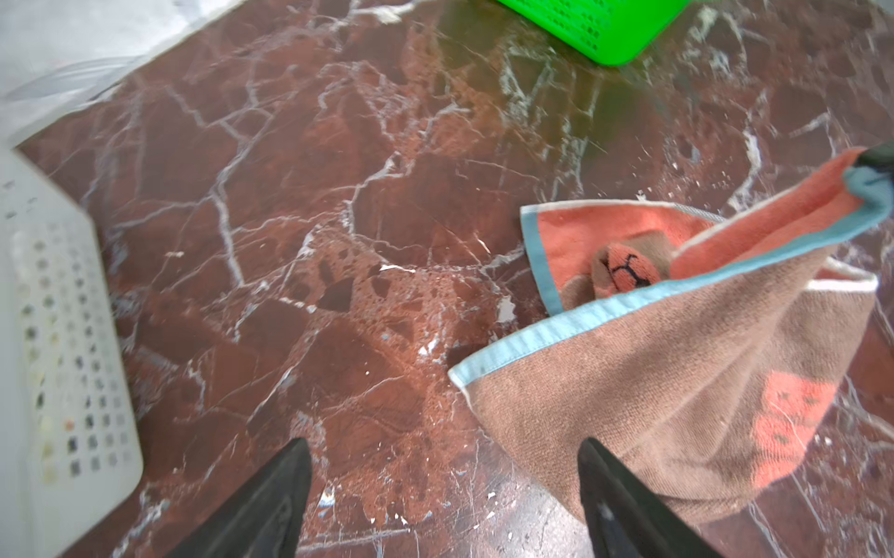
<question>Is the target, the white basket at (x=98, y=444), left or right of where the fingers are?</question>
<answer>left</answer>
<question>What left-right shift would put the TCP in line with the towel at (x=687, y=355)? Use inches.</question>
<answer>5.1 right</answer>
<question>How far should the end effector advance along its axis to be level with the towel? Use inches.</question>
<answer>2.7</answer>
<question>how far ahead along the gripper direction is the white basket
Use inches.</question>
<answer>2.1</answer>
